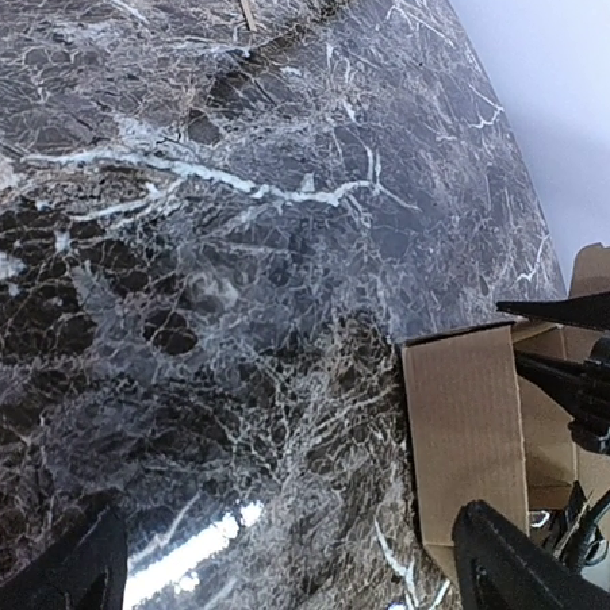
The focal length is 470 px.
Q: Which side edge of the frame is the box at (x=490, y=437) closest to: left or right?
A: right
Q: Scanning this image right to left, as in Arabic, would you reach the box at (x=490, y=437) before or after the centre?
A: before
